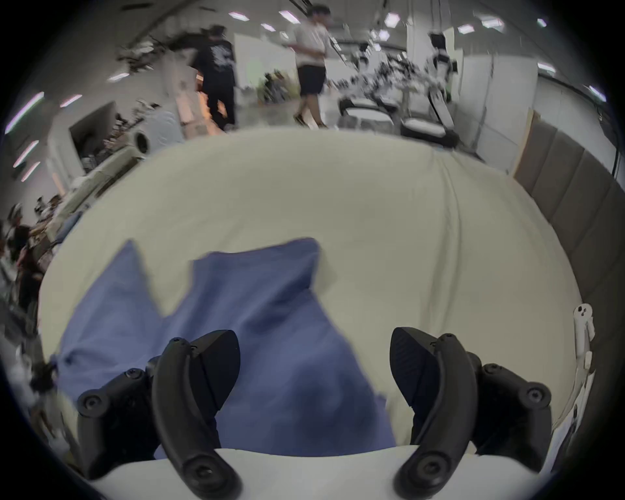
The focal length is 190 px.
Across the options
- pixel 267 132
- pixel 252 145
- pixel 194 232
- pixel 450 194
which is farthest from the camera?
pixel 267 132

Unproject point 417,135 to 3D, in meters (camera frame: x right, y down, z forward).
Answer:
(1.139, -1.244, 1.559)

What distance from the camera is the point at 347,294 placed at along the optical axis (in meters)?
0.18

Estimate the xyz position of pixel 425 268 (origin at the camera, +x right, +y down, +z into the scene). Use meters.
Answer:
(0.138, 0.023, 0.199)

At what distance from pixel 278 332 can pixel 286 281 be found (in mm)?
53

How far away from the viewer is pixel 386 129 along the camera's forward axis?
38.11 inches

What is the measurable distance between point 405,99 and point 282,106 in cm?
329.1

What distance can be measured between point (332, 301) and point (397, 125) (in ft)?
11.37

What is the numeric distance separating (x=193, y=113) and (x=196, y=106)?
0.941ft

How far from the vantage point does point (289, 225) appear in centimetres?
25.2

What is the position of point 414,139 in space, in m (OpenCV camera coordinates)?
(1.128, -1.232, 1.617)

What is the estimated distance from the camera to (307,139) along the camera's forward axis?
20.00 inches

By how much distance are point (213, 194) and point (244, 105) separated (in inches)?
292.12

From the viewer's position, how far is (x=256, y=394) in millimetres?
116

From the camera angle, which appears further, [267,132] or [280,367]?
[267,132]

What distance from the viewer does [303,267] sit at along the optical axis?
19.9 centimetres

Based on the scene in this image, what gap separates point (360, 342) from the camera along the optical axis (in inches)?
5.94

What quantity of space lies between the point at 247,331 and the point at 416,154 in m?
0.60

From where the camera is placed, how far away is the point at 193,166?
43.0cm

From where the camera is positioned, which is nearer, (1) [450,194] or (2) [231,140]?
(1) [450,194]

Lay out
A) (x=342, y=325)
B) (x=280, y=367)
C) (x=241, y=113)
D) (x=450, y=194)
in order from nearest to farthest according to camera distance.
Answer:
(x=280, y=367), (x=342, y=325), (x=450, y=194), (x=241, y=113)

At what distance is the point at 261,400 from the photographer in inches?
4.42
